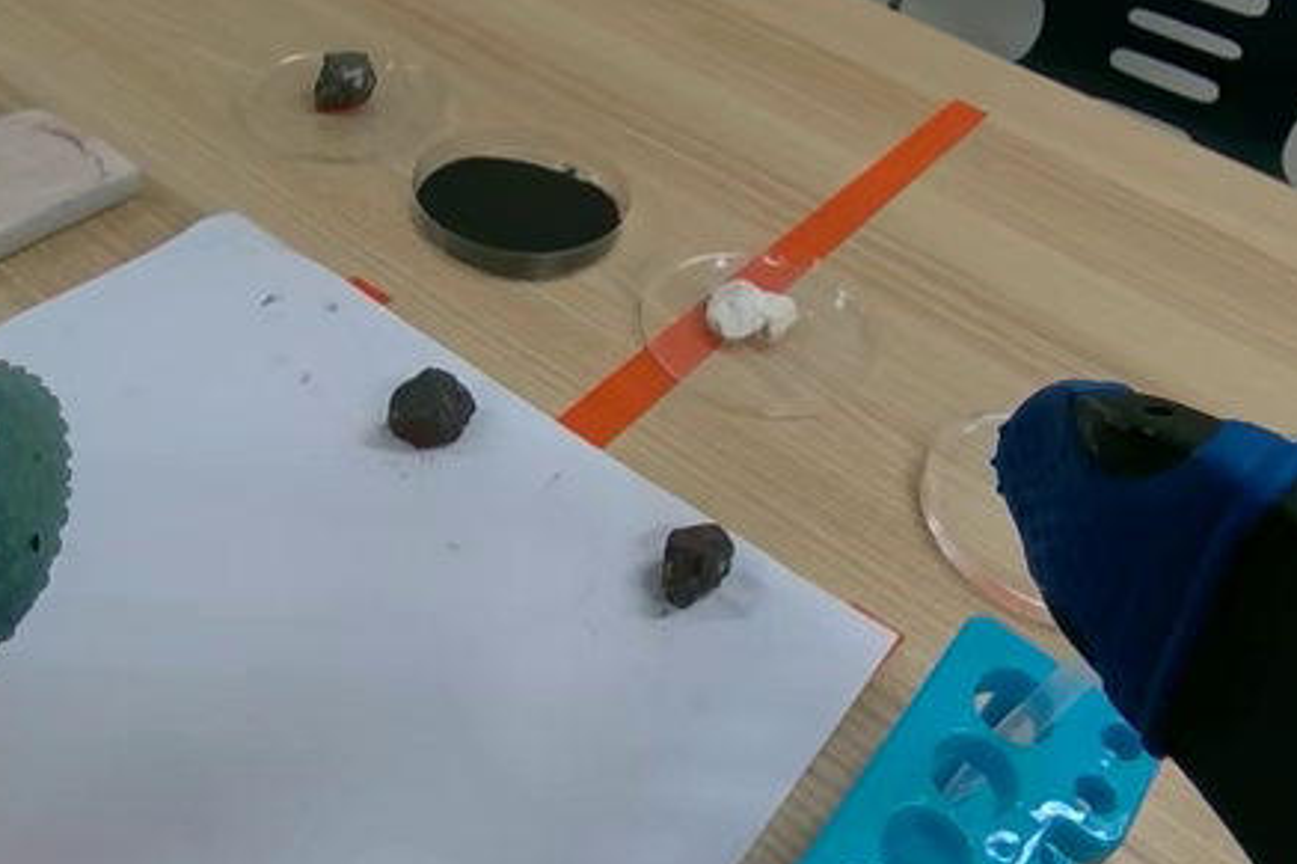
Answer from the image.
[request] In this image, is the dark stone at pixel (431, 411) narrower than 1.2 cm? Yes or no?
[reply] no
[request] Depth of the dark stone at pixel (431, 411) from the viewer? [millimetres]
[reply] 376 mm
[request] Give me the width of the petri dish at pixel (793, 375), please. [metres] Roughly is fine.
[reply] 0.09 m
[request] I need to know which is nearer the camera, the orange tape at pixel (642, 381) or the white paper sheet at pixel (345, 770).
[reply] the white paper sheet
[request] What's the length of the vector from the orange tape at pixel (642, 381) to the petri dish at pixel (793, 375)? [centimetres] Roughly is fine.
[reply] 6 cm
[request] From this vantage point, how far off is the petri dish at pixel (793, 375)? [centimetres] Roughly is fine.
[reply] 44 cm
